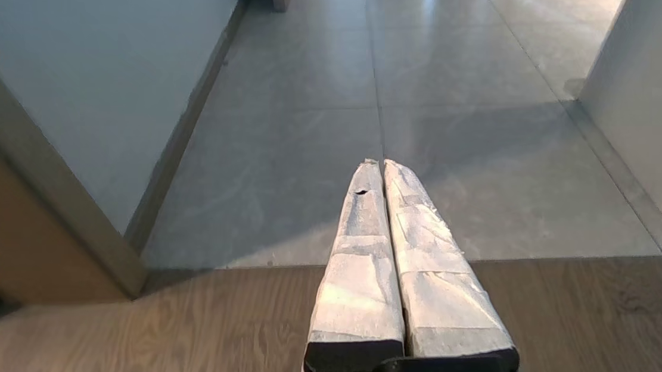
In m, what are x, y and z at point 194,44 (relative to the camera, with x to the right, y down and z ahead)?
(-0.450, -0.468, 1.310)

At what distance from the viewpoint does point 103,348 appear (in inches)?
30.20

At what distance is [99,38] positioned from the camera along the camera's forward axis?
2.663 ft

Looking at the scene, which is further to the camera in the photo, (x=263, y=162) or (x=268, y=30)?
(x=268, y=30)

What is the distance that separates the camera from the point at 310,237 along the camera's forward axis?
0.93m

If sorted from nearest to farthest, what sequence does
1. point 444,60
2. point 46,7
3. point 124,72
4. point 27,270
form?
1. point 46,7
2. point 27,270
3. point 124,72
4. point 444,60

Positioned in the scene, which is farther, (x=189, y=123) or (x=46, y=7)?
(x=189, y=123)

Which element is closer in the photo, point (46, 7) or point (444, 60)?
point (46, 7)

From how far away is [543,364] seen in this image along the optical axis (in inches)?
27.27

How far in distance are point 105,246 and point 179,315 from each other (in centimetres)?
20.1

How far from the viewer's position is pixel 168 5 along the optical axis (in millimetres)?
1128

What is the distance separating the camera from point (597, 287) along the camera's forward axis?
0.79 meters

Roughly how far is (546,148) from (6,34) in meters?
1.22

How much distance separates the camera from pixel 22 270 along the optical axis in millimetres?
748

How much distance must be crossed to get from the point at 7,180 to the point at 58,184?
0.216ft

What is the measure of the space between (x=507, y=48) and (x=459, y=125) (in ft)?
1.91

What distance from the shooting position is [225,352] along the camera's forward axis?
747mm

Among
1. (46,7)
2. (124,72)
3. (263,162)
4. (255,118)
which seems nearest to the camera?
(46,7)

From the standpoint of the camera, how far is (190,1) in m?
1.30

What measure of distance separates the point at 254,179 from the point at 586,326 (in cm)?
84.7

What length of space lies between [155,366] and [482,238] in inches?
29.07

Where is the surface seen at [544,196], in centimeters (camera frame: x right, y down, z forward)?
(55.4, 2.7, 98.0)

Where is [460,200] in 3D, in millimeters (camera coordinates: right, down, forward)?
(333, 38, 986)
